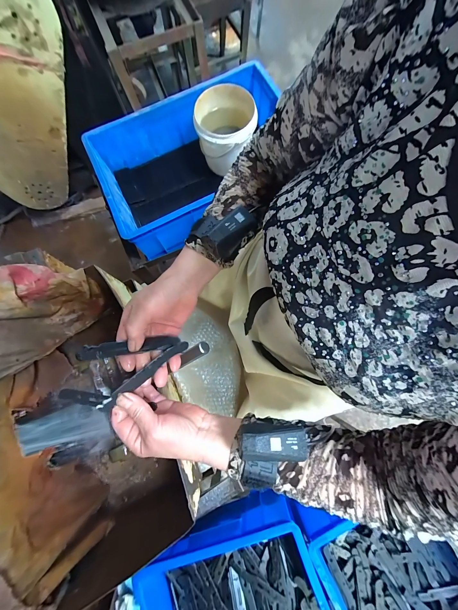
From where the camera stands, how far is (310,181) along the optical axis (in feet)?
0.713

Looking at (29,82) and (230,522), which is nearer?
(230,522)

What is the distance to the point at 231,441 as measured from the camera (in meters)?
0.273

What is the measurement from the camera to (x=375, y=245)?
6.82 inches

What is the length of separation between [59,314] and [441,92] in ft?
2.057

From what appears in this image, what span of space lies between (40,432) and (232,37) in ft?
8.836

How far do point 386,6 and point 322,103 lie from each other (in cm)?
6.5

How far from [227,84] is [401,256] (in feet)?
2.359

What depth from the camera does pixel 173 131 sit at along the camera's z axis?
28.17 inches

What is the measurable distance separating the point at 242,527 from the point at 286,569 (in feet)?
0.492

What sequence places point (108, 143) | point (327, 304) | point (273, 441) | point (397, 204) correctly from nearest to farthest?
point (397, 204) → point (327, 304) → point (273, 441) → point (108, 143)

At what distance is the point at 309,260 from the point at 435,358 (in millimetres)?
115

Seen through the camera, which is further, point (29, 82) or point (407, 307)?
point (29, 82)

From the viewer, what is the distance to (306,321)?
0.728 feet

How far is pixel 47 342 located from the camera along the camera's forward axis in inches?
18.45

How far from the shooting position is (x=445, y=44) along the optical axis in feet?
0.427

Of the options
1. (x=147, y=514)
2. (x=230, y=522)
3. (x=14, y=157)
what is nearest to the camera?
(x=230, y=522)

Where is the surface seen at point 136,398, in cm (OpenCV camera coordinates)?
(-11.1, 11.2, 28.5)

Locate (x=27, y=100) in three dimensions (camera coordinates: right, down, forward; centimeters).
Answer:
(-70.8, -72.0, 83.2)

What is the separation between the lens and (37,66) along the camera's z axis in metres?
0.764

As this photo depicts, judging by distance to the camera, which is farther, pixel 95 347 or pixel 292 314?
pixel 95 347

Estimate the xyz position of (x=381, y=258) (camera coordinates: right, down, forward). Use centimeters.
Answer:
(11.2, -3.4, 17.3)

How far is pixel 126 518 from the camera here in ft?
1.546
